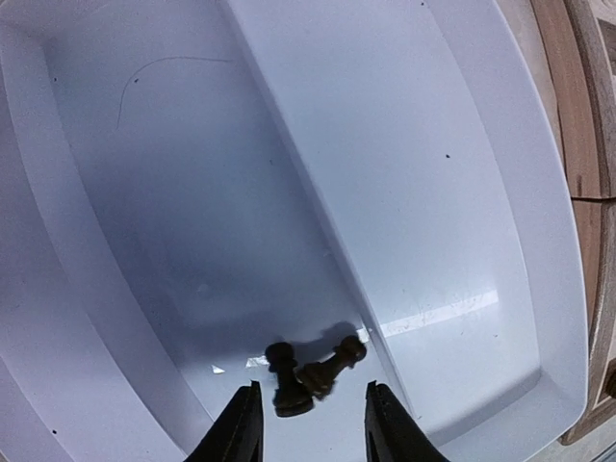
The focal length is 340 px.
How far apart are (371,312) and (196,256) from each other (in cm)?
7.0

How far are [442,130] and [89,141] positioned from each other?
5.52 inches

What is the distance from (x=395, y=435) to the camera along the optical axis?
0.215 feet

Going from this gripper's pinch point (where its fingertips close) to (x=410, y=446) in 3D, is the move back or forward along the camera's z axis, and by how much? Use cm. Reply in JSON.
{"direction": "back", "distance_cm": 3.4}

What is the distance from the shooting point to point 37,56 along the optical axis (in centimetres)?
10.3

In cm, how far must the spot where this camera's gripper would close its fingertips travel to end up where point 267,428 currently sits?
5.7

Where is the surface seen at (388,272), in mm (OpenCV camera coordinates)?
(31, 16, 129)

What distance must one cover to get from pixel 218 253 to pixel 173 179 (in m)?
0.03

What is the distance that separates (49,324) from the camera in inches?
4.65

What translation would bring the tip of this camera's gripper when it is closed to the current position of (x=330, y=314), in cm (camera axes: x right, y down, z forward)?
(0.7, -1.9, 3.5)

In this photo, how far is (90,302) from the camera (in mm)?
119

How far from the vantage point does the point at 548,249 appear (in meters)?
0.12

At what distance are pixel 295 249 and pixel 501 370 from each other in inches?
4.75

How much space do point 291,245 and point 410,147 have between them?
59 millimetres

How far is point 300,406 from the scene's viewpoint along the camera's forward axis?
12.5 centimetres

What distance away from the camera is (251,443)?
0.269ft

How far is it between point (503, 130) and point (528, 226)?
4.3cm

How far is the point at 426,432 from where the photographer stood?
142 millimetres

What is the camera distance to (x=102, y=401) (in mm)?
125

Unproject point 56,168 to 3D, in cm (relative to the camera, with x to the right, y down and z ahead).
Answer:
(-10.4, -2.6, 11.1)

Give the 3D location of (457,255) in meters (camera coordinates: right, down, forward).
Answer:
(0.061, 0.010, 0.131)

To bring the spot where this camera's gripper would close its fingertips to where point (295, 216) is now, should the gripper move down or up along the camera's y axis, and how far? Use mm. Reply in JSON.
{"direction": "up", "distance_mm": 56}
